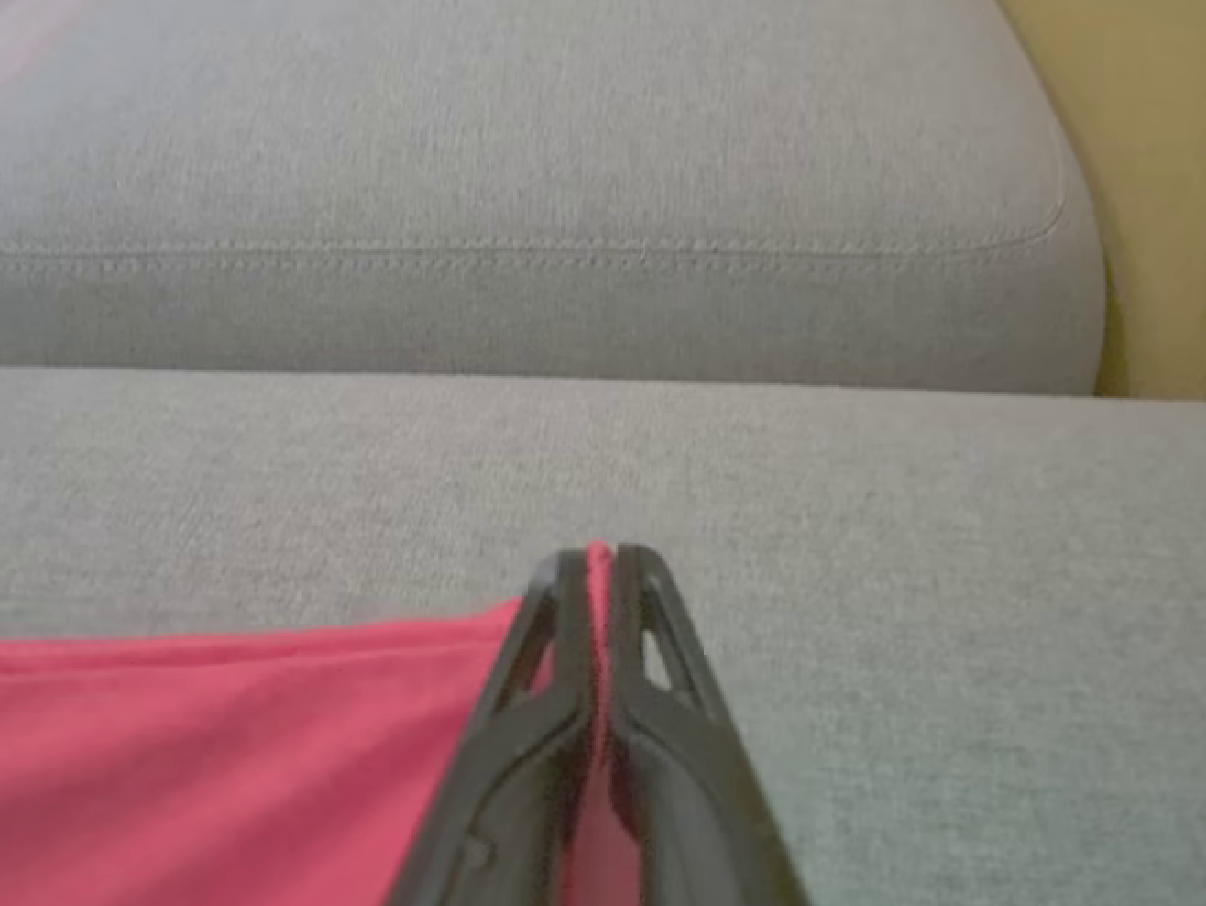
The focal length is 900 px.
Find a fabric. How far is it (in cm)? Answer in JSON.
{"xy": [550, 98], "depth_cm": 38.9}
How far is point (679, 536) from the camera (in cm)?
21.0
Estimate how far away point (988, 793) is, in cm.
16.3
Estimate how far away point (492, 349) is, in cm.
37.1
